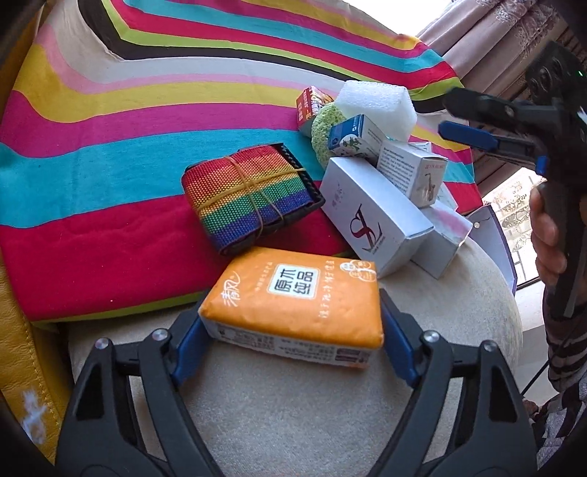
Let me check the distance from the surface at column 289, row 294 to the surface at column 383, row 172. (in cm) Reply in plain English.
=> About 11.9 cm apart.
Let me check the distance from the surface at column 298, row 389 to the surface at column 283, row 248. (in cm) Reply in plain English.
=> About 8.9 cm apart.
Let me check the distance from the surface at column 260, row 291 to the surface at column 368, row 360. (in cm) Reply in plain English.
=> About 5.4 cm apart.
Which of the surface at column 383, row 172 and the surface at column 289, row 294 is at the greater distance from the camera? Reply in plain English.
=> The surface at column 383, row 172 is the more distant one.
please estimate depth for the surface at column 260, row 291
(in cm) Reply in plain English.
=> The depth is 9.0 cm.
